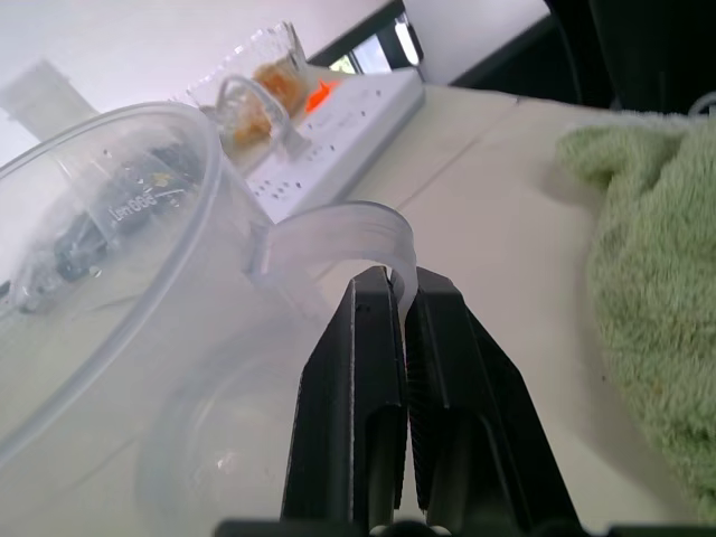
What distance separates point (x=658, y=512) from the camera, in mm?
127 mm.
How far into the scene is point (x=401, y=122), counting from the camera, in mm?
366 mm.
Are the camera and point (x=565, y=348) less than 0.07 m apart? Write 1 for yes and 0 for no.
0
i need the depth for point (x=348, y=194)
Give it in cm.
33.8 cm.
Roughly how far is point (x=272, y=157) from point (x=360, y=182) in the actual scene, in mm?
98 mm.
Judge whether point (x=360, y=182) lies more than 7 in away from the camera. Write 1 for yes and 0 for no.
1
